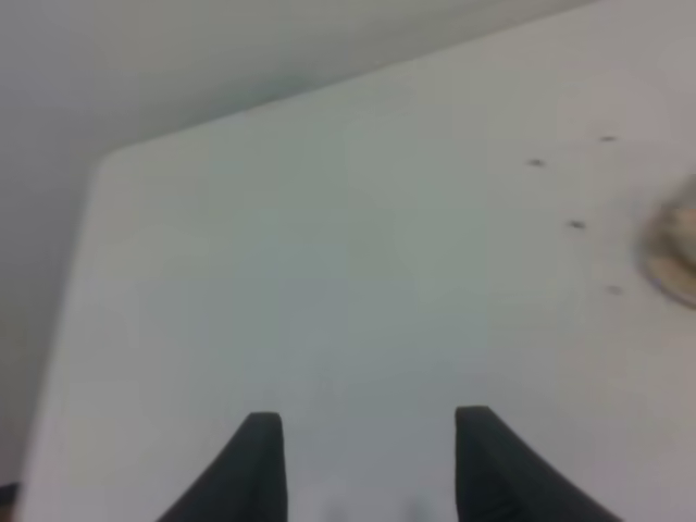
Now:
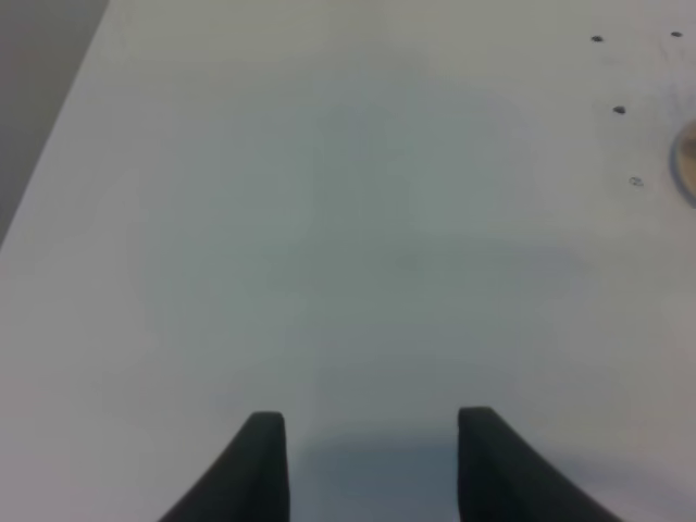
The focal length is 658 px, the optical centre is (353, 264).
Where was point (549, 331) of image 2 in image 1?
[550, 453]
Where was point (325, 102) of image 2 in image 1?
[273, 283]
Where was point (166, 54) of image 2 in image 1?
[112, 280]
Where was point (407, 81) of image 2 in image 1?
[342, 239]
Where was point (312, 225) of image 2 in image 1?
[295, 412]
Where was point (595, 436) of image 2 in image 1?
out of view
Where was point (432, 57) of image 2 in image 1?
[358, 210]
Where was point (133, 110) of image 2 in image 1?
[94, 347]
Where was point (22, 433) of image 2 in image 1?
out of view
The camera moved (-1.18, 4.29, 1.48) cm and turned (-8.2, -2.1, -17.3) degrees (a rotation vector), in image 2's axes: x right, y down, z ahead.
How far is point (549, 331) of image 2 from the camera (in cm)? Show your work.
Match in image 1: (550, 453)
Lens distortion: small
Corrected for the turn = (550, 453) rotated by (8.2, 2.1, 17.3) degrees = (519, 409)
Parallax in y = 409 - 331 = 78 px
Pixels from centre = 409 - 264 = 145 px
Depth = (focal length * move down - pixels from centre * move ahead) / parallax = (658 * 4.29 - 145 * 1.48) / 78 = (2822.82 - 214.6) / 78 = 2608.22 / 78 = 33.4 cm
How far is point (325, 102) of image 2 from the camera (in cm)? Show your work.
Match in image 1: (273, 283)
Lens distortion: small
Corrected for the turn = (273, 283) rotated by (8.2, 2.1, 17.3) degrees = (309, 169)
Parallax in y = 169 - 102 = 67 px
Pixels from centre = 169 - 264 = -95 px
Depth = (focal length * move down - pixels from centre * move ahead) / parallax = (658 * 4.29 - (-95) * 1.48) / 67 = (2822.82 - (-140.6)) / 67 = 2963.42 / 67 = 44.2 cm
